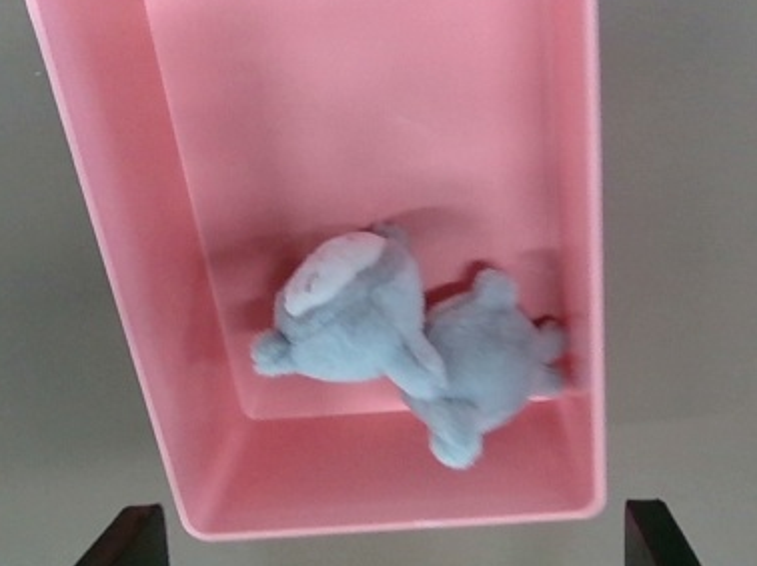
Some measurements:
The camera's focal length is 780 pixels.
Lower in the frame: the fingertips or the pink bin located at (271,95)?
the fingertips

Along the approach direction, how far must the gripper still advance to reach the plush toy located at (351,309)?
~0.245 m

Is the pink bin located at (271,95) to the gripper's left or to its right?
left

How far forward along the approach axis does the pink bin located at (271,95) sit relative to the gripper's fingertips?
~0.295 m

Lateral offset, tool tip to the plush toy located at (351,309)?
0.037 m to the left

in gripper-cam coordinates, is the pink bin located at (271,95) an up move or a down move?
up

